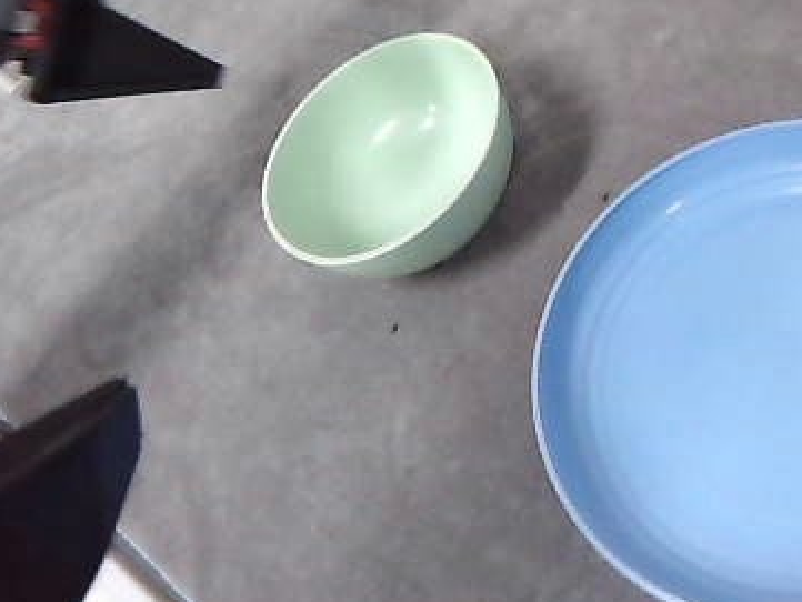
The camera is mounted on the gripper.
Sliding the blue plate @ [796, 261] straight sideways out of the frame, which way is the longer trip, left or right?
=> Left
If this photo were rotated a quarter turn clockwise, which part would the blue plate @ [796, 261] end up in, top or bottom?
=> Bottom
